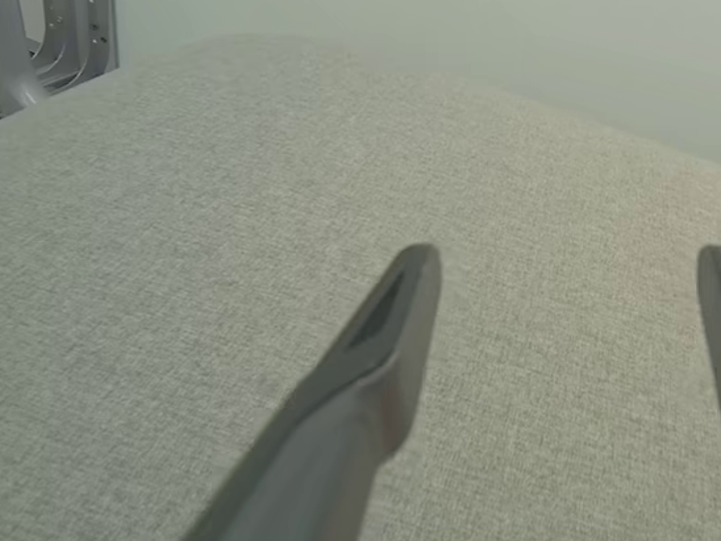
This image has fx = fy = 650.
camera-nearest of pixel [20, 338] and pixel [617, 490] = Pixel [617, 490]
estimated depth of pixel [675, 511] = 20 centimetres
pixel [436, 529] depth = 20 centimetres
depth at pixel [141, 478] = 21 centimetres
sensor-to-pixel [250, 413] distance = 23 centimetres
